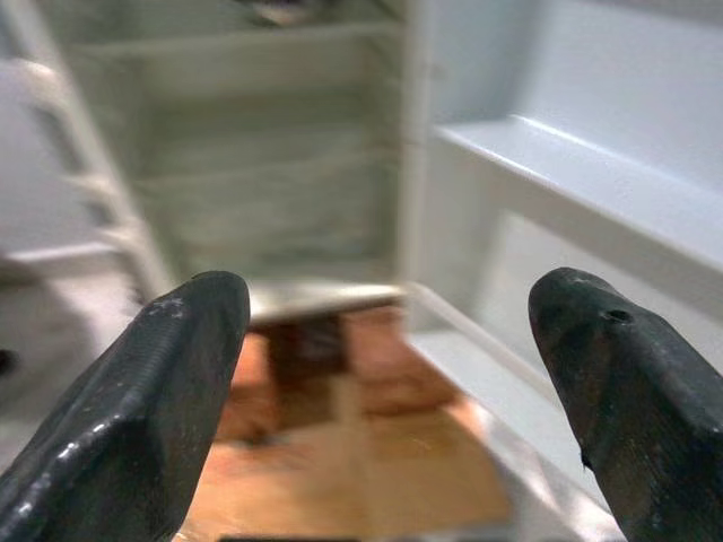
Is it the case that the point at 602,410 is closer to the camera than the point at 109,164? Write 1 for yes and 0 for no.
1
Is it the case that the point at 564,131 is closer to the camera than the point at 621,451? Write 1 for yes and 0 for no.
0
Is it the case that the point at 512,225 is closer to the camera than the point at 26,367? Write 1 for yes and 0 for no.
1
